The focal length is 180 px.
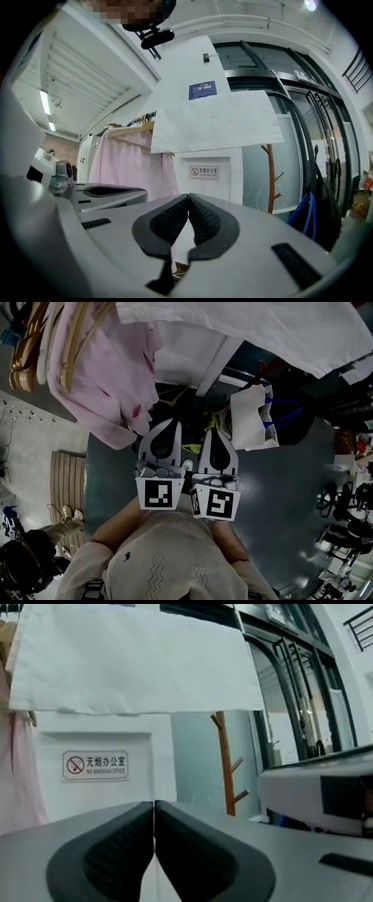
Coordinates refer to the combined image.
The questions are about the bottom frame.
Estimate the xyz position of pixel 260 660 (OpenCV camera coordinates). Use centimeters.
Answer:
(85.5, -97.5, 186.5)

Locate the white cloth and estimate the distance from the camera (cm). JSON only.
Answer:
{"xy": [131, 659], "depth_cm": 27.7}

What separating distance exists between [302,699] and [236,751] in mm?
1182

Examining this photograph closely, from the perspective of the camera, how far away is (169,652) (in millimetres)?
313

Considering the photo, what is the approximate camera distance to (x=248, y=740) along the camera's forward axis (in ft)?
5.14

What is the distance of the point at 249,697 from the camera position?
15.76 inches

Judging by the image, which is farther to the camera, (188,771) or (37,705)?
(188,771)

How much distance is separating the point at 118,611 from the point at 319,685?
10.108ft

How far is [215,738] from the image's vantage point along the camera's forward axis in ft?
4.60

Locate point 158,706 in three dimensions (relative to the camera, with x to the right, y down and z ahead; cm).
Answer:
(-4.5, -7.7, 30.0)

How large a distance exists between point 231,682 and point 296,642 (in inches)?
115.42

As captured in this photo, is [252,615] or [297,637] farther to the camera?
[297,637]

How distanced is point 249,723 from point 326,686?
5.807 feet

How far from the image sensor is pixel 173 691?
314mm

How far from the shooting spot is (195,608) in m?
1.50

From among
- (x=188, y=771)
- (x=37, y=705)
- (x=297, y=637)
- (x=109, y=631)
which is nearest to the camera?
(x=37, y=705)

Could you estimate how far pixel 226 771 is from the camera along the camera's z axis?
768 mm

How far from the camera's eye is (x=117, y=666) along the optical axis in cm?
26.7
